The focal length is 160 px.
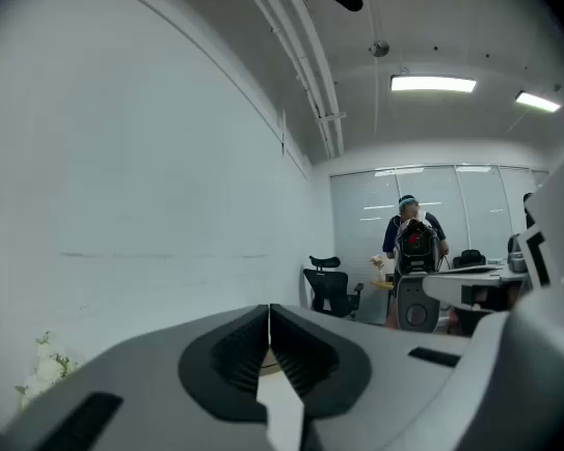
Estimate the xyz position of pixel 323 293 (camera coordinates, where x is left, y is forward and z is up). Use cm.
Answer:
(-49.9, 174.0, -80.1)

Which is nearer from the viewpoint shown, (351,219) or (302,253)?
(302,253)

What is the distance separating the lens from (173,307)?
0.42 metres

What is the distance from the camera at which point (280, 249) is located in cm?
125.5

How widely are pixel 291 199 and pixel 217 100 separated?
1.06 metres

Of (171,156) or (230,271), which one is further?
(230,271)

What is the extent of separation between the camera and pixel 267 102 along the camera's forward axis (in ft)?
4.00

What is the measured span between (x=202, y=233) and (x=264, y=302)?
0.66 meters

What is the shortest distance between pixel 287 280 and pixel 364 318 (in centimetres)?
178.9

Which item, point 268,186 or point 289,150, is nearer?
point 268,186

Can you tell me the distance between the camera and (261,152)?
41.29 inches

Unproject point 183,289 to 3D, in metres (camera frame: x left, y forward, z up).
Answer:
(0.344, 0.463, -0.226)

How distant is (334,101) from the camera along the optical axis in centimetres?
142.8

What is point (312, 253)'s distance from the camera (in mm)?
2255

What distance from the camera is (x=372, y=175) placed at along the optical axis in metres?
2.34

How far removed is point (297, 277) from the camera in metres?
1.61

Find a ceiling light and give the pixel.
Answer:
(432, 85)

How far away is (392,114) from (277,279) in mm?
3237
